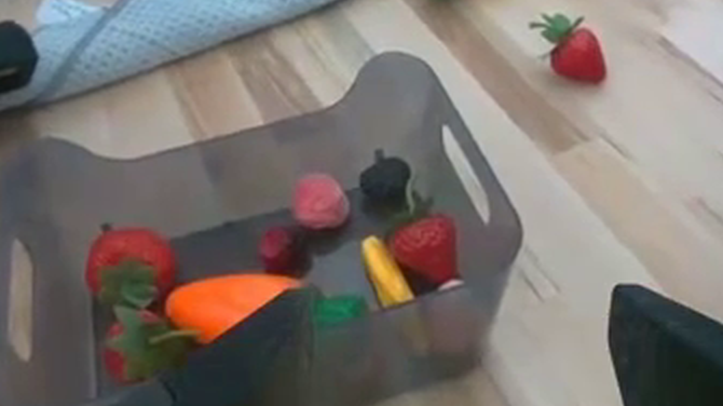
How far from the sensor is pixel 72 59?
0.45 meters

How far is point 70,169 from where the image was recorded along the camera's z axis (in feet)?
1.05

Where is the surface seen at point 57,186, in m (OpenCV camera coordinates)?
(-0.136, -0.007, 0.320)

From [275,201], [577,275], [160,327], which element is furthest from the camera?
[275,201]

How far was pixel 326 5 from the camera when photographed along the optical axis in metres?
0.50

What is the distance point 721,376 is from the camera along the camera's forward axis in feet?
0.24

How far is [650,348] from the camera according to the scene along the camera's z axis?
0.293 feet

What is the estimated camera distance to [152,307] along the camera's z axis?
0.32 meters

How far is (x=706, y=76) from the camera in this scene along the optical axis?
1.386ft

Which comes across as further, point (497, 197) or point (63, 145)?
point (63, 145)

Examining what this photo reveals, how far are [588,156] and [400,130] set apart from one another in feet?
0.38

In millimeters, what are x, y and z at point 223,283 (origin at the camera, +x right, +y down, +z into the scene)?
(-60, 35, 311)

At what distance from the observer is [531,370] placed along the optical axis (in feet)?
1.01

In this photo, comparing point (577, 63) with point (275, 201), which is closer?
point (275, 201)

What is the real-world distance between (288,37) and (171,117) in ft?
0.33

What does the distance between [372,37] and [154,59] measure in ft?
0.48

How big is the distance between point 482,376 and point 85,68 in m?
0.32
